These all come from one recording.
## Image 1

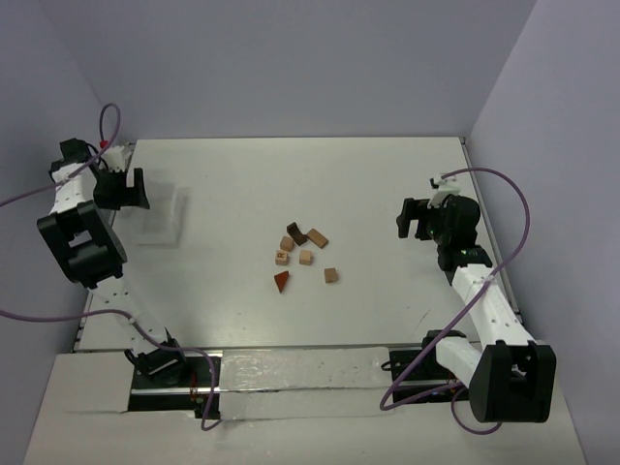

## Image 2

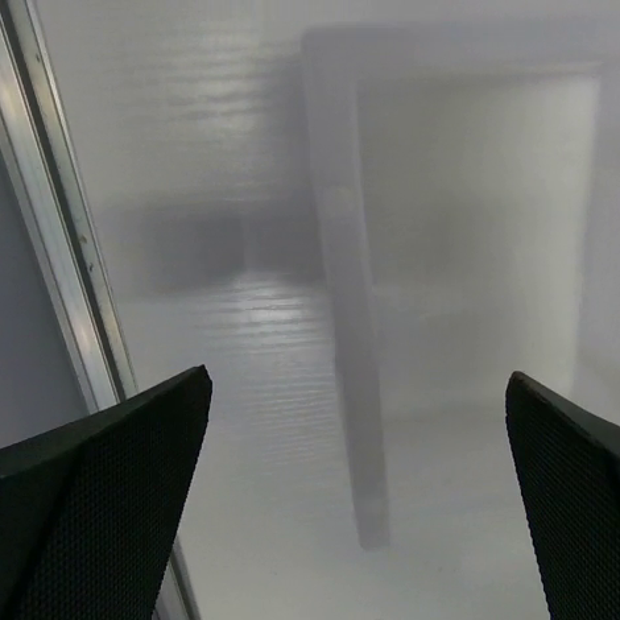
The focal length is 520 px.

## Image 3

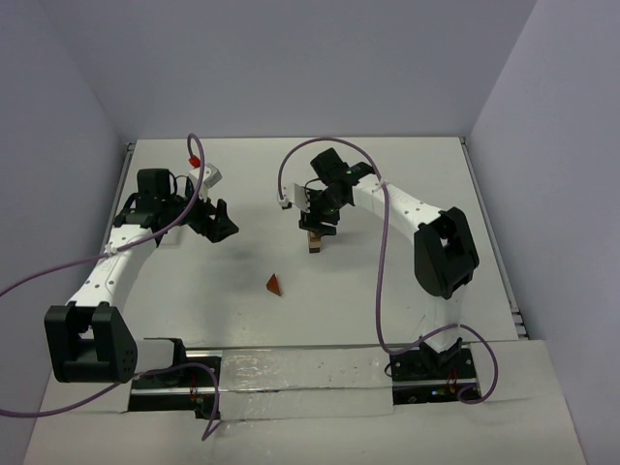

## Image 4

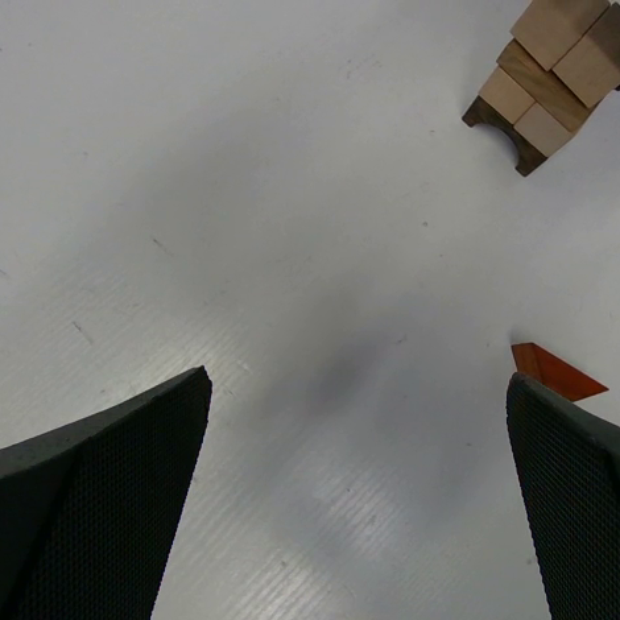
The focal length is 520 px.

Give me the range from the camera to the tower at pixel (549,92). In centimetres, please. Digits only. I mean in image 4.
28.4
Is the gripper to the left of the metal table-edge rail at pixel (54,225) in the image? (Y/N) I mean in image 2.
N
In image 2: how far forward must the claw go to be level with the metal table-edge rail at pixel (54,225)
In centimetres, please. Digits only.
6.2
